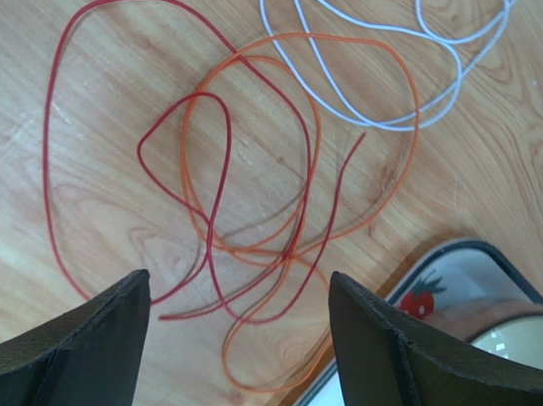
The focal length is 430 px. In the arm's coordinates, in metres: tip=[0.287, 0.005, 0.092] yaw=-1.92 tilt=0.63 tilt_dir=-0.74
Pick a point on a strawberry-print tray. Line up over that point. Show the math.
Strawberry-print tray: at (464, 273)
Where the gripper would land: (193, 213)
Offset right in the image ~ 0.183 m
Offset up in the image ~ -0.050 m
Image right, in the arm's axes = (cos(yaw), sin(yaw)) = (cos(-1.92), sin(-1.92)) = (-0.342, -0.940)
Image up, in the arm's axes = (-sin(yaw), cos(yaw)) = (0.940, -0.342)
Move = offset right * image right + offset up * image up = 0.183 * (-0.342, -0.940) + (-0.050) * (0.940, -0.342) = (-0.110, -0.155) m
Target = tip + move = (0.287, 0.005) + (-0.110, -0.155) = (0.177, -0.150) m
Length of the move = sqrt((-0.110)**2 + (-0.155)**2) = 0.190 m
Lined up to begin with (within 0.02 m)? 0.190 >= 0.02, so no
